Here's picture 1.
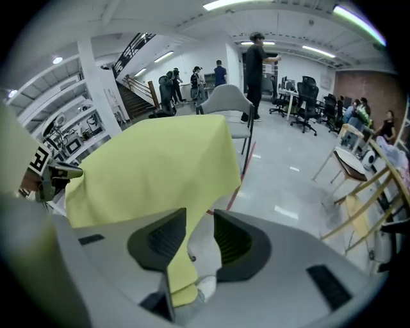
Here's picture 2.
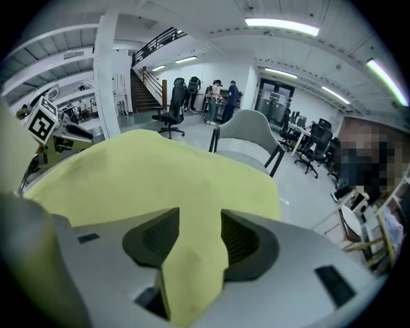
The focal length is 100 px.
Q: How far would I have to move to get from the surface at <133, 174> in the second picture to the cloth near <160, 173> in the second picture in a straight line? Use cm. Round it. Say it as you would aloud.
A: Seven centimetres
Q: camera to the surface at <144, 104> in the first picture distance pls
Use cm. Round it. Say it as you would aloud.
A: Three hundred sixty-one centimetres
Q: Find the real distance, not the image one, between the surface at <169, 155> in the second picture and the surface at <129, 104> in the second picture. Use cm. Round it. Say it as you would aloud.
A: Three hundred eighty-one centimetres
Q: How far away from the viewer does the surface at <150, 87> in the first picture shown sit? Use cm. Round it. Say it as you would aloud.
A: Three hundred nine centimetres
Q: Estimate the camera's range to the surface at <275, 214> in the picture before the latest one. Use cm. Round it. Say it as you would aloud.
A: Sixty-two centimetres
